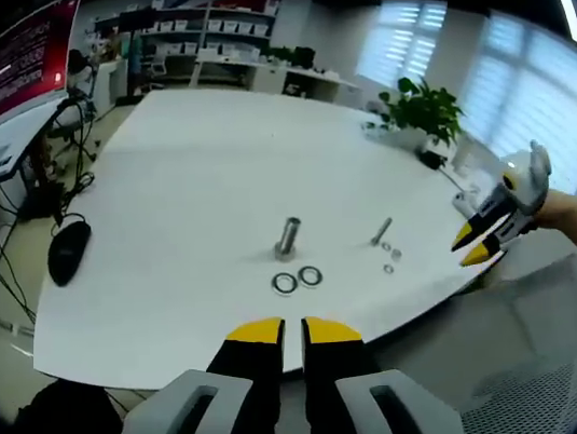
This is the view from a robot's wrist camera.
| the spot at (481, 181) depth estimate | 1.075 meters |
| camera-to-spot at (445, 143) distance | 0.859 meters |
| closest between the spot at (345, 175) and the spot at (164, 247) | the spot at (164, 247) |
